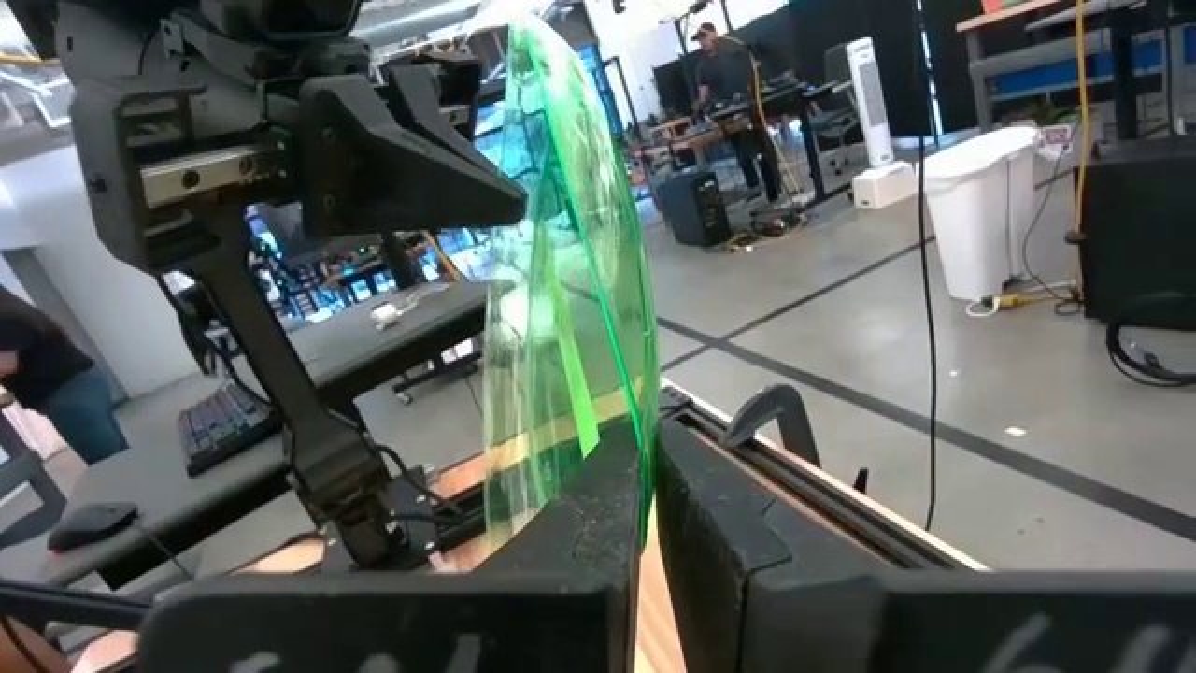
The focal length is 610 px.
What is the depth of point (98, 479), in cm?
105.3
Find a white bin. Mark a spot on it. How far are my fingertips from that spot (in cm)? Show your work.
Where the fingertips would meet: pixel (651, 445), depth ≈ 10.9 cm
White bin: pixel (982, 171), depth ≈ 236.8 cm
Ahead = object depth - fingertip depth = 236.8 - 10.9 = 225.9 cm
Right of the fingertips ≈ 152.2 cm
Down from the fingertips ≈ -69.0 cm
Distance = √(ahead² + right² + down²) = √(225.9² + 152.2² + (-69.0)²) = 281.0 cm
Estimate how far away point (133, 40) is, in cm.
23.6
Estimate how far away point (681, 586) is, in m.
0.088
